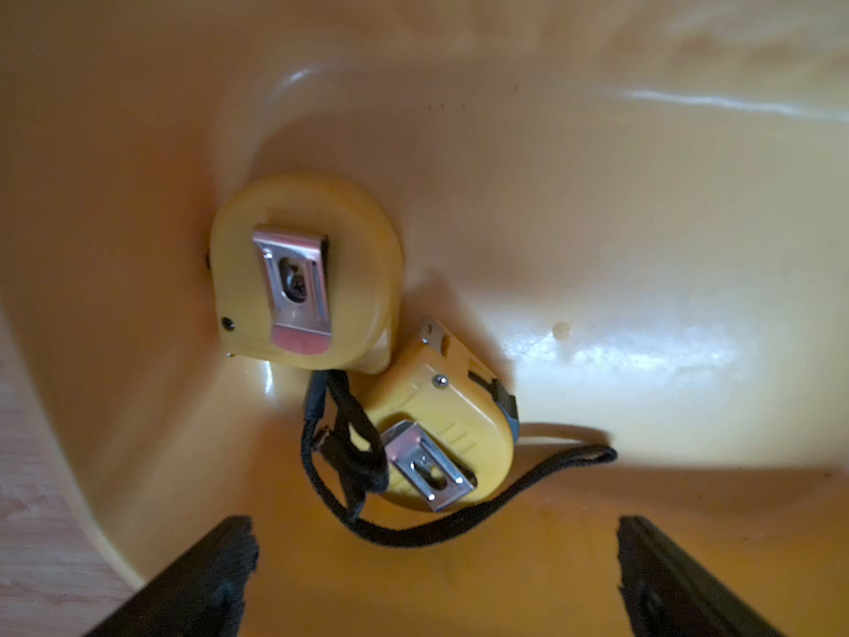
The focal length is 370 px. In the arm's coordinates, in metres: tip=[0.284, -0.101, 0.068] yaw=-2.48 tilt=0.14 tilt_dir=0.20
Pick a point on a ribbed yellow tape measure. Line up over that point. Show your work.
Ribbed yellow tape measure: pixel (438, 426)
Where the gripper would land: (436, 457)
Gap right in the picture ≈ 0.000 m
Gap up in the picture ≈ 0.010 m
Picture right, in the arm's axes = (cos(yaw), sin(yaw)) = (cos(-2.48), sin(-2.48)) = (-0.789, -0.614)
Picture up, in the arm's axes = (-sin(yaw), cos(yaw)) = (0.614, -0.789)
Move = gap right · picture right + gap up · picture up = 0.000 · (-0.789, -0.614) + 0.010 · (0.614, -0.789) = (0.006, -0.008) m
Goal = tip + move = (0.284, -0.101) + (0.006, -0.008) = (0.290, -0.109) m
Length of the move = √(0.006² + (-0.008)²) = 0.010 m
Already lined up (within 0.02 m)? 0.010 < 0.02, so yes
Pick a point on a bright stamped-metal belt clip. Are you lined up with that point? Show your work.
Bright stamped-metal belt clip: pixel (294, 282)
Where the gripper would land: (436, 457)
Gap right in the picture ≈ -0.041 m
Gap up in the picture ≈ 0.053 m
Picture right, in the arm's axes = (cos(yaw), sin(yaw)) = (cos(-2.48), sin(-2.48)) = (-0.789, -0.614)
Picture up, in the arm's axes = (-sin(yaw), cos(yaw)) = (0.614, -0.789)
Move = gap right · picture right + gap up · picture up = -0.041 · (-0.789, -0.614) + 0.053 · (0.614, -0.789) = (0.065, -0.017) m
Goal = tip + move = (0.284, -0.101) + (0.065, -0.017) = (0.349, -0.118) m
Length of the move = √(0.065² + (-0.017)²) = 0.067 m
Lined up (within 0.02 m)? 0.067 ≥ 0.02, so no
